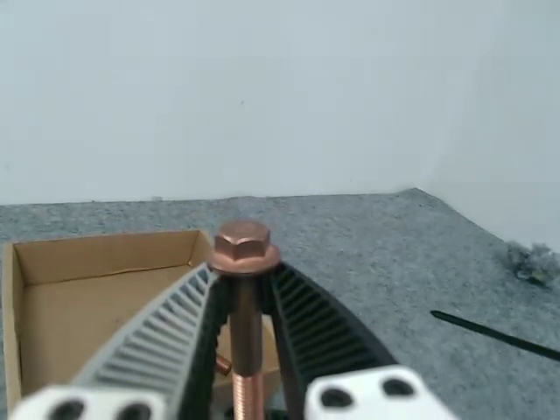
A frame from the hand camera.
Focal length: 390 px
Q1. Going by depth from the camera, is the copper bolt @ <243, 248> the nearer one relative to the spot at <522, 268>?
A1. Yes

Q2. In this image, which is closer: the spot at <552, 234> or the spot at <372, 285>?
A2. Looking at the spot at <552, 234> and the spot at <372, 285>, what sits nearer the lens is the spot at <372, 285>.

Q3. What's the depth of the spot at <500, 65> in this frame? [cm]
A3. Looking through the camera, the spot at <500, 65> is about 70.7 centimeters away.

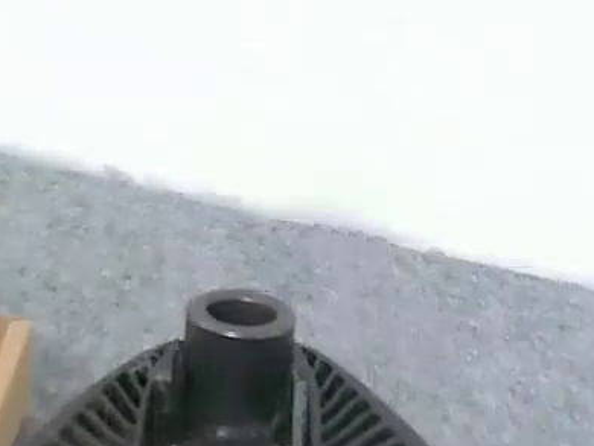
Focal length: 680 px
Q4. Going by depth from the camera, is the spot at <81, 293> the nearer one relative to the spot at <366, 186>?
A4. Yes

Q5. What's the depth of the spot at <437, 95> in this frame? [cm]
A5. Looking through the camera, the spot at <437, 95> is about 30.7 centimeters away.

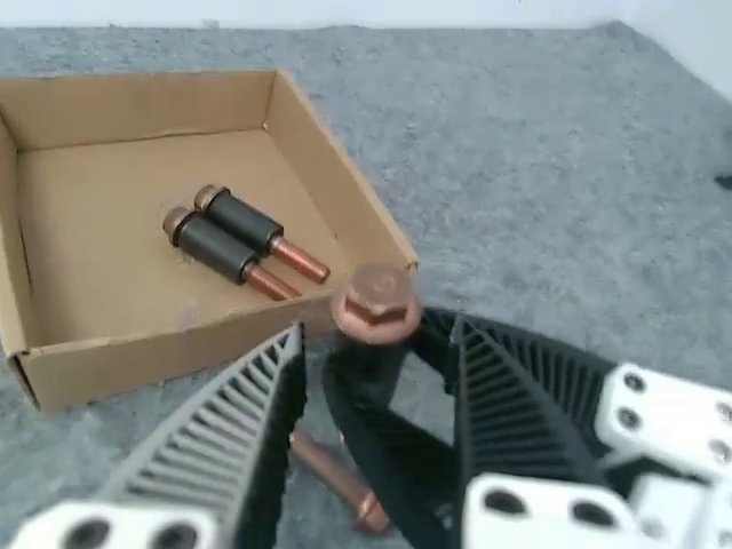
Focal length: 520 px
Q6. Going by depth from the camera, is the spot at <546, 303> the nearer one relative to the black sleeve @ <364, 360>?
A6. No

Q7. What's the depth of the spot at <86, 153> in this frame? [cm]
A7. Looking through the camera, the spot at <86, 153> is about 34.2 centimeters away.

